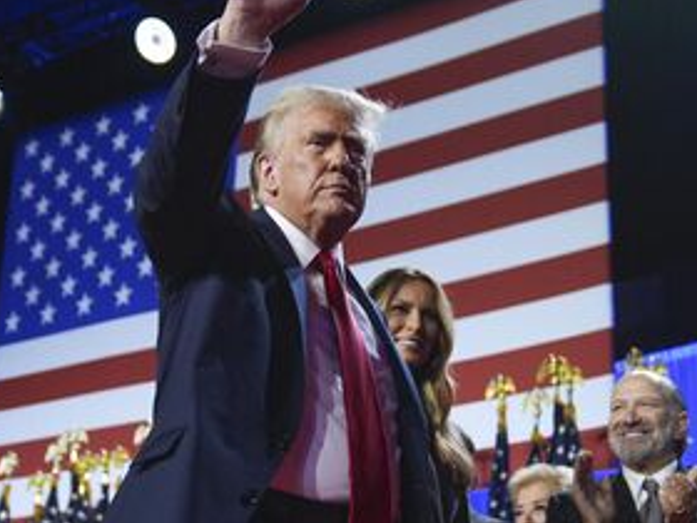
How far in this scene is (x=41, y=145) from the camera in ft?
26.8

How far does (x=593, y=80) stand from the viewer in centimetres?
614

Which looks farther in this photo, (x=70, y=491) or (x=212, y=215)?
(x=70, y=491)

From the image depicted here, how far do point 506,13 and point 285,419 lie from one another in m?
5.13

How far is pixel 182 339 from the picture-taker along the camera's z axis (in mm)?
1659

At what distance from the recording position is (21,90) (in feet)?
24.8

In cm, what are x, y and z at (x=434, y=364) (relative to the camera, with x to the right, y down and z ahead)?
(16, 19, 269)

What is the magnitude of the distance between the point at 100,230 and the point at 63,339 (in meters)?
0.61

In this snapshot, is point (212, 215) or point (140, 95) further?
point (140, 95)

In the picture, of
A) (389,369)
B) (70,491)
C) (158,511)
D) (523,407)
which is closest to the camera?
(158,511)

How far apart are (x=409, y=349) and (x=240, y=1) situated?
1.15 meters

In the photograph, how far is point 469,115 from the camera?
651 centimetres

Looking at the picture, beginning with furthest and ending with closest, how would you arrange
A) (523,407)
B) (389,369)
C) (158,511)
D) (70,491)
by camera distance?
(70,491)
(523,407)
(389,369)
(158,511)

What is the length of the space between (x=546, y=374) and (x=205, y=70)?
428 cm

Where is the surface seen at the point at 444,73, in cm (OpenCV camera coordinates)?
(44, -86, 667)

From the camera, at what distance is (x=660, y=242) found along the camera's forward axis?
778 centimetres

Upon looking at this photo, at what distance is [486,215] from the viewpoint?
6.30 meters

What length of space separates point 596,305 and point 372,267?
112 cm

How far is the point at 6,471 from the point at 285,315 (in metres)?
5.86

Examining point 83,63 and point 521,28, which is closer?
point 521,28

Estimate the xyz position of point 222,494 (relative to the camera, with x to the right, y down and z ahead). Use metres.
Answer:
(-0.13, 0.24, 1.54)

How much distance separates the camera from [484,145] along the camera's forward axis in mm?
6411

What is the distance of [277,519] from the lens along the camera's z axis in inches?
63.7
